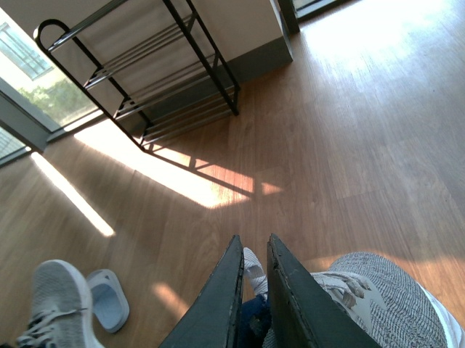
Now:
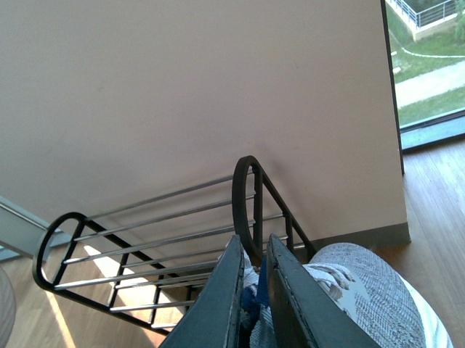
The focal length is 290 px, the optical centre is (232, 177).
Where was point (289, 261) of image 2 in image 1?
on the gripper
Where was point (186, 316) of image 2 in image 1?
on the gripper
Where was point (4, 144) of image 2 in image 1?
out of view
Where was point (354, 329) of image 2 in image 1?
on the gripper
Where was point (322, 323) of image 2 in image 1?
on the gripper
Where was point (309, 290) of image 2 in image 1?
on the gripper
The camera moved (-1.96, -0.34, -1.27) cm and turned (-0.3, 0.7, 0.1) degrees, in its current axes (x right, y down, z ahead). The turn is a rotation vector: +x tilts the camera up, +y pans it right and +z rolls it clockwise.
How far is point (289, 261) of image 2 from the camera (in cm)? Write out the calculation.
In image 1: it moves with the camera, so can't triangulate
Estimated depth ≈ 8.3 cm
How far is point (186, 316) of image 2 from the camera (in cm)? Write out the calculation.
In image 1: it moves with the camera, so can't triangulate
Estimated depth ≈ 6.3 cm
